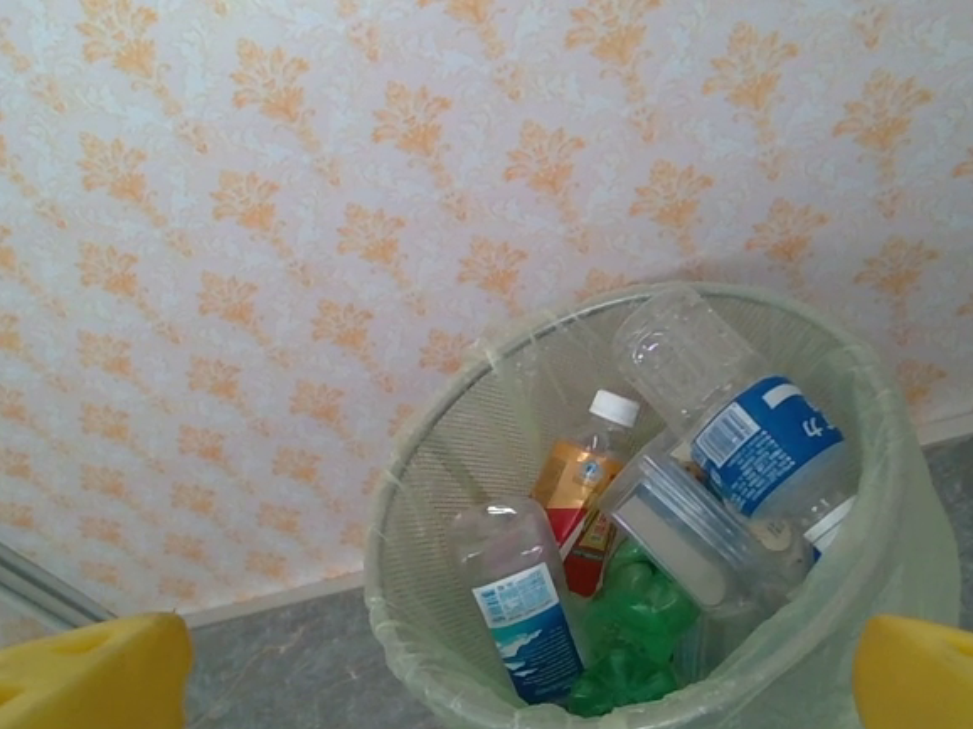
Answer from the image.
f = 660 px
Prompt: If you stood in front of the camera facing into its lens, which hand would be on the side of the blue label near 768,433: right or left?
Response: Left

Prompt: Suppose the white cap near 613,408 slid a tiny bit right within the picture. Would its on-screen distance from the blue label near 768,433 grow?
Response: No

